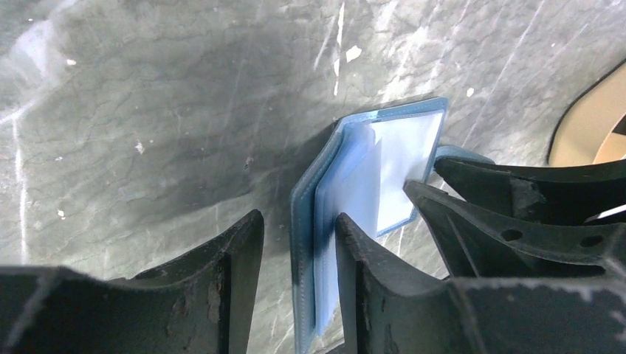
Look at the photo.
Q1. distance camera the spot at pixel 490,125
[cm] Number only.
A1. 25.9

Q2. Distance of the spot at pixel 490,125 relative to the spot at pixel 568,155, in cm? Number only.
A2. 14.5

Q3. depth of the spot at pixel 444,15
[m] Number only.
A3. 0.175

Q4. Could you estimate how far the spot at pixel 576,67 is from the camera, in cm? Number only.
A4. 29.2

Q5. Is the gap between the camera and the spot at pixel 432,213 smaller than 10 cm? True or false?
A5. False.

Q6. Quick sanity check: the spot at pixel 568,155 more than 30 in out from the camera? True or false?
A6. False.

